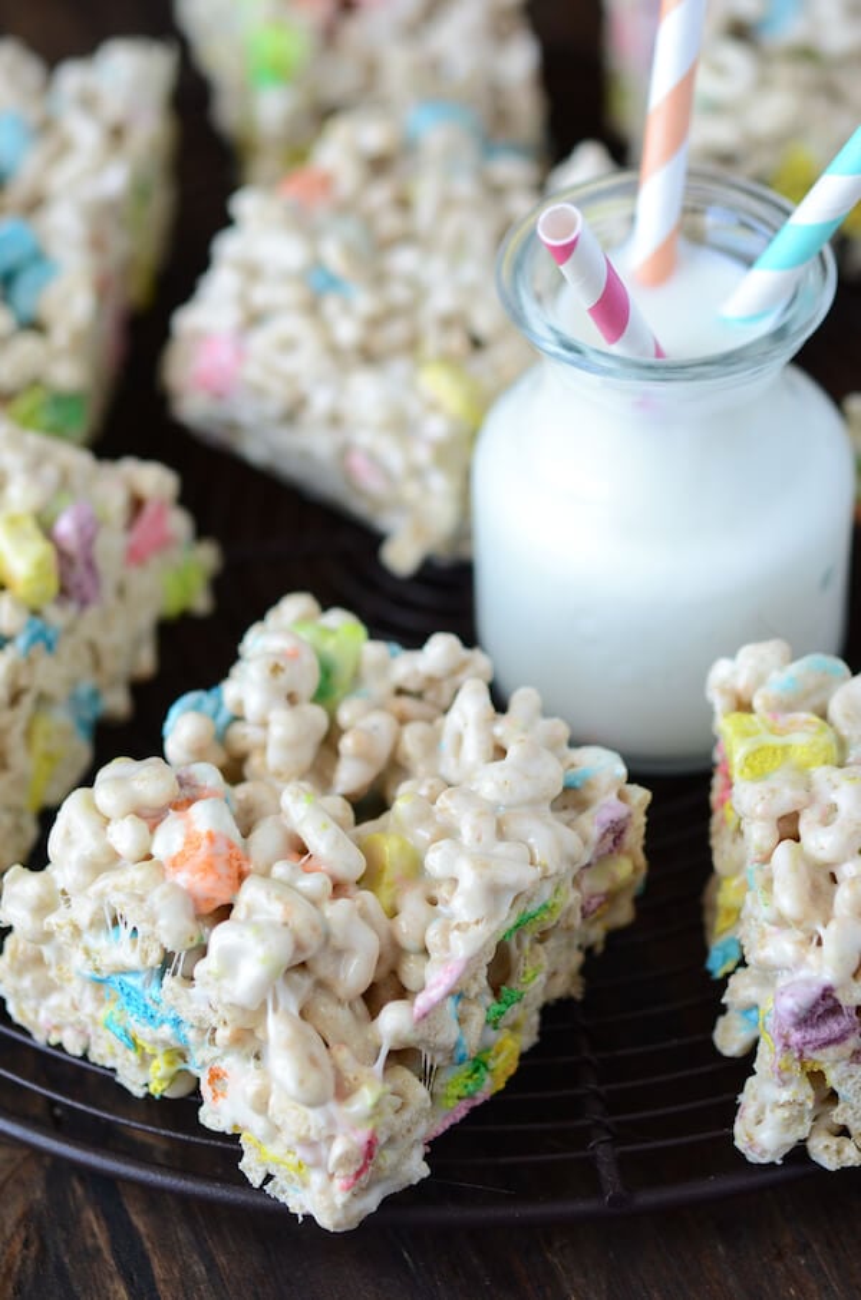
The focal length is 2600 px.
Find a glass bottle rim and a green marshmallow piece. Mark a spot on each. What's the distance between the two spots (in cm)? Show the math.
Glass bottle rim: at (695, 200), depth ≈ 35.8 cm
Green marshmallow piece: at (333, 657), depth ≈ 33.5 cm
Offset across the image ≈ 8.0 cm
Depth offset = 35.8 - 33.5 = 2.3 cm
Total distance = √(offset across the image² + depth offset²) = √(8.0² + 2.3²) = 8.3 cm
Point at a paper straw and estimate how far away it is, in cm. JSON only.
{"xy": [596, 281], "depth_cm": 30.9}
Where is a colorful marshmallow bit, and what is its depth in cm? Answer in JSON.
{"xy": [78, 553], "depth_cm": 35.4}
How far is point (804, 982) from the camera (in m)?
0.299
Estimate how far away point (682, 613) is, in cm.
34.6
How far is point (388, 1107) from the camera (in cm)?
30.0
